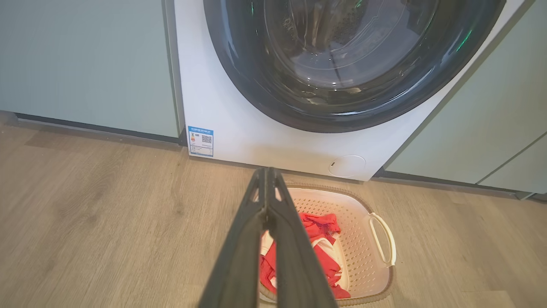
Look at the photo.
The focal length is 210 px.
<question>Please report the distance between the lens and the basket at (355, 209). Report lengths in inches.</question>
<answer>roughly 20 inches</answer>
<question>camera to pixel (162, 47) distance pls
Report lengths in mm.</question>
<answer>roughly 410 millimetres</answer>
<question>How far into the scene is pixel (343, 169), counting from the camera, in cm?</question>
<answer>roughly 67 centimetres</answer>
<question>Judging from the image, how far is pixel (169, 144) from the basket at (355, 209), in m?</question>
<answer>roughly 0.59 metres</answer>
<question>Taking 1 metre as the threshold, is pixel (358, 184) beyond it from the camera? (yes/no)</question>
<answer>no</answer>
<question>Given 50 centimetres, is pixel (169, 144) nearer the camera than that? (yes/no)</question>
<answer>no</answer>
